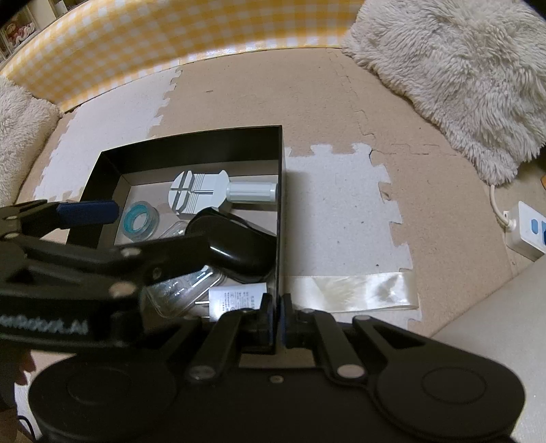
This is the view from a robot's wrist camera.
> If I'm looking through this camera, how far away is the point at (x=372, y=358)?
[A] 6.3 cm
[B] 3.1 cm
A
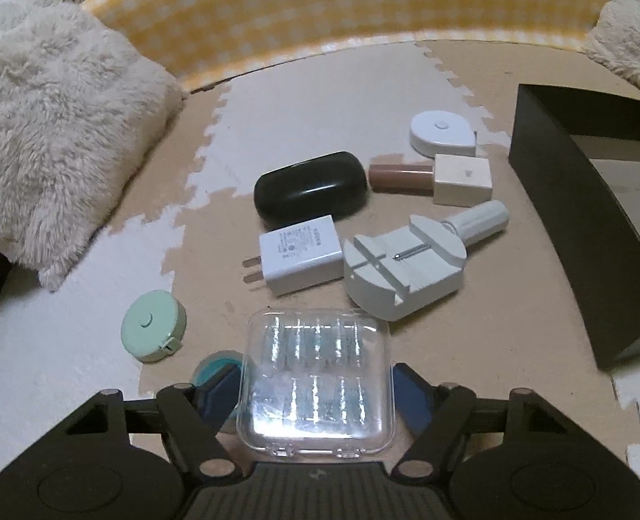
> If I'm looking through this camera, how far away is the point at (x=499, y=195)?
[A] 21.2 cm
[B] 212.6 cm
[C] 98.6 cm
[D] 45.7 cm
A
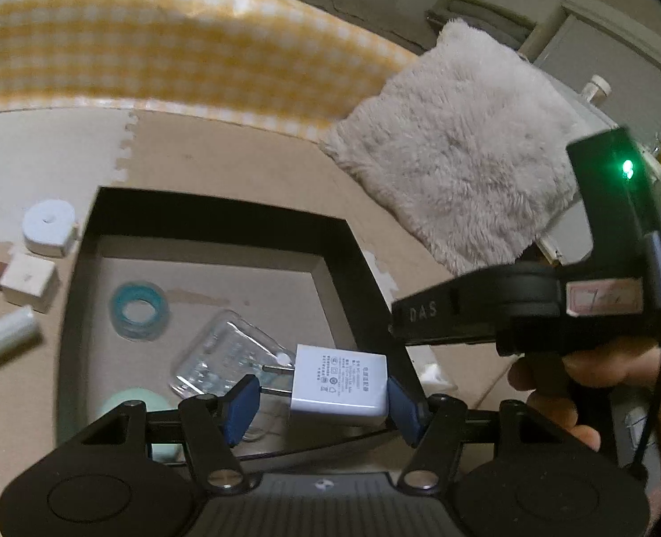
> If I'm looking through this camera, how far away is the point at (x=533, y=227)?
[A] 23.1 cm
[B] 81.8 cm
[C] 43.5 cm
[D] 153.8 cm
C
